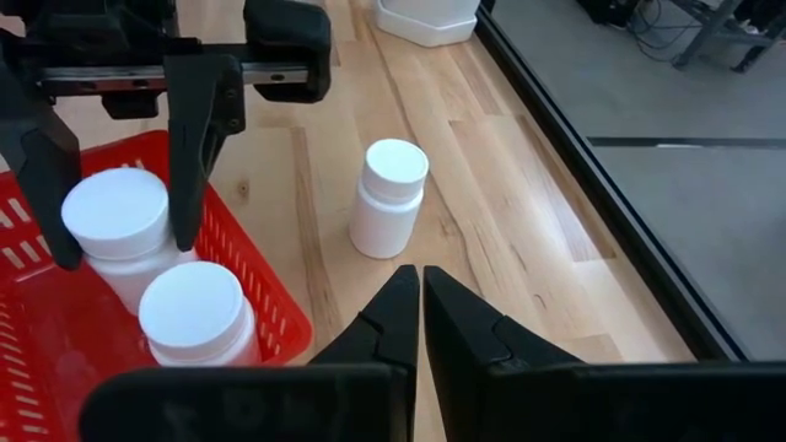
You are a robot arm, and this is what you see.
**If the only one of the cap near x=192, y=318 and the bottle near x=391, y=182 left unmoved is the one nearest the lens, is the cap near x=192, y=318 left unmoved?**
Yes

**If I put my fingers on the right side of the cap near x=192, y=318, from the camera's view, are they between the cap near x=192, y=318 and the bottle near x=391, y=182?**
Yes

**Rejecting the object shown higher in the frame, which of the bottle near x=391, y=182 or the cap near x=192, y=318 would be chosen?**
The cap

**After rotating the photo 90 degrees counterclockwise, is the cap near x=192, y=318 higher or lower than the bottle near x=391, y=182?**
Lower

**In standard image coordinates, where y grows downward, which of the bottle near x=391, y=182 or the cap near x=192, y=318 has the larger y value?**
The cap

